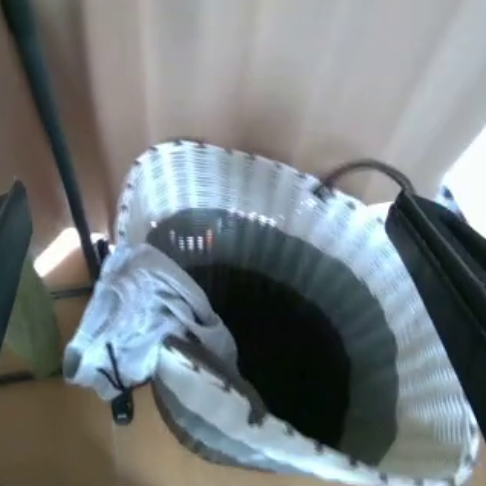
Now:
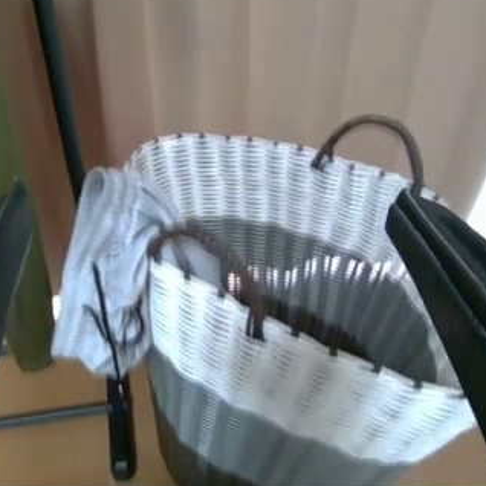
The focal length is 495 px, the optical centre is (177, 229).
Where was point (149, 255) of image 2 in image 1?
[161, 344]
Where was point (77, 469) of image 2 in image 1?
[82, 419]
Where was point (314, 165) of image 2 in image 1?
[312, 192]
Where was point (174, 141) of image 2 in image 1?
[173, 149]
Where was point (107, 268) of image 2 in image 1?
[121, 345]
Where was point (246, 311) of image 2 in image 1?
[248, 407]
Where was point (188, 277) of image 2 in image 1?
[197, 368]
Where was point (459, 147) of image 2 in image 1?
[455, 119]
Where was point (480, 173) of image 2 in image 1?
[470, 140]
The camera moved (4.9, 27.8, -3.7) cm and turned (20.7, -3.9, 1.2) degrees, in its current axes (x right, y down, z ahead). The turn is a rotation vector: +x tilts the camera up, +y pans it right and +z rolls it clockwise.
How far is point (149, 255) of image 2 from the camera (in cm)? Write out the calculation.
Same point in image 1: (161, 344)
Lens distortion: small
Without the rotation = (161, 344) rotated by (-20.7, 3.9, -1.2) degrees = (200, 560)
Shift in y = 560 - 255 = 305 px
Pixels from centre = 560 - 229 = 331 px
Depth = (focal length · move down - pixels from centre · move ahead) / shift = (495 · 27.8 - 331 · (-3.7)) / 305 = (13761 - (-1224.7)) / 305 = 14985.7 / 305 = 49.1 cm
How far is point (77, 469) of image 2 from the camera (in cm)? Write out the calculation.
Same point in image 1: (82, 419)
Lens distortion: small
Without the rotation = (82, 419) rotated by (-20.7, 3.9, -1.2) degrees = (105, 668)
Shift in y = 668 - 469 = 199 px
Pixels from centre = 668 - 229 = 439 px
Depth = (focal length · move down - pixels from centre · move ahead) / shift = (495 · 27.8 - 439 · (-3.7)) / 199 = (13761 - (-1624.3)) / 199 = 15385.3 / 199 = 77.3 cm
